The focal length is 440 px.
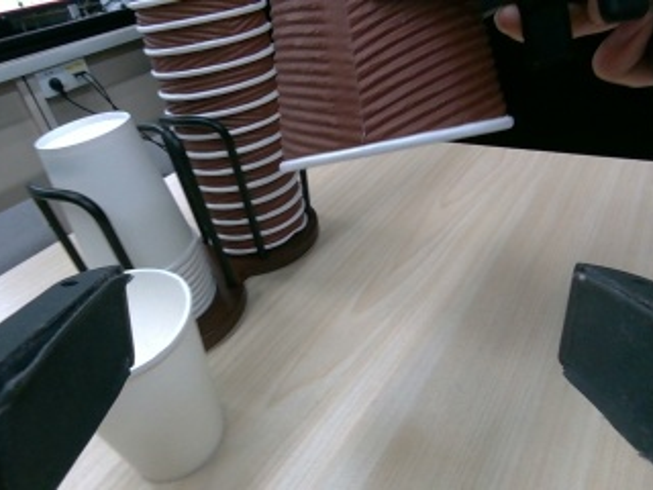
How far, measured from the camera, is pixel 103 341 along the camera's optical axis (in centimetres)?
7.8

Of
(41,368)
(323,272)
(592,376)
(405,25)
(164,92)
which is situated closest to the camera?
(41,368)

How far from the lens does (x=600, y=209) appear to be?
1.163ft

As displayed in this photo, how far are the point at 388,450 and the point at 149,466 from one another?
0.12 meters

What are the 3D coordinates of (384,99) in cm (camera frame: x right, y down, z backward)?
(1.8, -4.6, -14.0)

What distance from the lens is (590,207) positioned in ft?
1.18

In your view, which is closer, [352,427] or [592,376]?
[592,376]

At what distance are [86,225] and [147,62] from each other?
159.5cm

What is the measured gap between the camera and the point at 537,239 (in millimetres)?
335

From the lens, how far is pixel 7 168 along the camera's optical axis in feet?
4.36

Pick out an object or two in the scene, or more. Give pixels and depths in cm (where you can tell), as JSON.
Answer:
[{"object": "brown cup", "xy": [378, 70], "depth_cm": 14.0}, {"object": "black wire holder", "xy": [190, 186]}, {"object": "white cup", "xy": [158, 388], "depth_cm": 18.1}]

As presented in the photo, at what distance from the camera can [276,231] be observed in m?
0.35

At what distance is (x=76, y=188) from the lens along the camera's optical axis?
0.775ft

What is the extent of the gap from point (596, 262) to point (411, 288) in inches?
4.99

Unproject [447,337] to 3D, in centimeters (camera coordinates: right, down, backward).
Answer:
(7.4, 5.7, -27.2)

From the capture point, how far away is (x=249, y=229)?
0.34 m

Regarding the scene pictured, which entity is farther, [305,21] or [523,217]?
[523,217]

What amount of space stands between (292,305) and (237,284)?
0.04m
